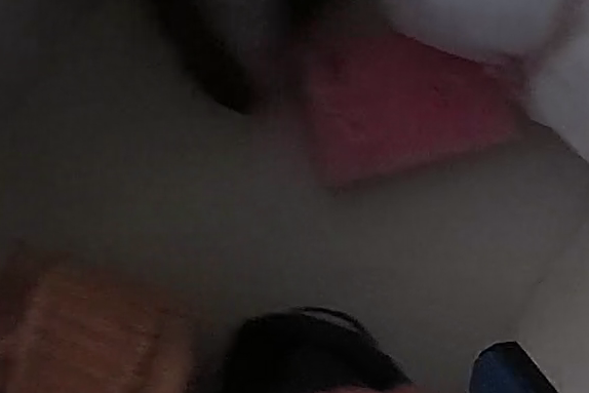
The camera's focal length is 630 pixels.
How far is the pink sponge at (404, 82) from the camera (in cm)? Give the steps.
True span ≈ 4.9 cm
Endpoints: (393, 30), (423, 167)
Span in the image = sqrt((423 - 393)^2 + (167 - 30)^2) = 140 px
Depth = focal length * true span / span in the image = 630 * 4.9 / 140 = 22.1 cm
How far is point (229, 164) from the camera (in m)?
0.227
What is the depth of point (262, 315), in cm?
19.8
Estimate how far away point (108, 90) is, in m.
0.233
